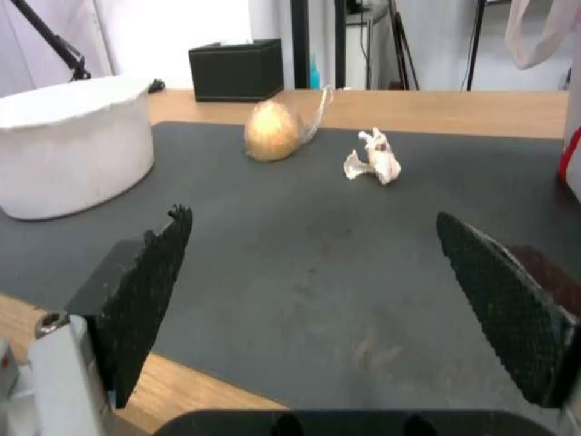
Guess how far the matt dark mat at 315,242 is from the lens. Reply in plain English.
The matt dark mat at 315,242 appears at a camera distance of 28.8cm.
What's the range from the camera to the point at 541,360? Reply in plain English.
From where the picture was taken, the point at 541,360 is about 7.5cm away.
Is the point at 101,158 further back in the scene than the point at 282,384?
yes
